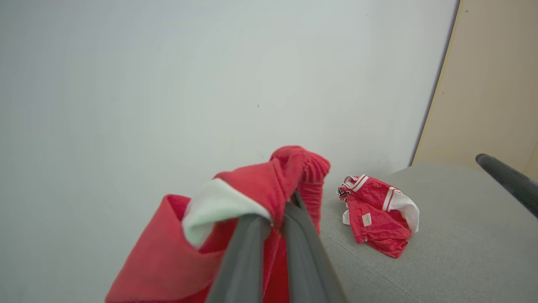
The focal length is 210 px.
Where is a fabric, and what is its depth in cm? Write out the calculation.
Position in the image: (383, 211)
Edge pixels: (364, 241), (389, 185)
Span in the image = sqrt((389 - 364)^2 + (241 - 185)^2) = 61 px
Real span ≈ 14.5 cm
Distance = focal length * real span / span in the image = 210 * 14.5 / 61 = 49.9 cm
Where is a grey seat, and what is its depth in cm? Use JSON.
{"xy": [468, 261], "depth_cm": 40.1}
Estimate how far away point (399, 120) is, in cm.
121.3
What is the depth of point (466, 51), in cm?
113.4
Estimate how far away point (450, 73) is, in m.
1.208
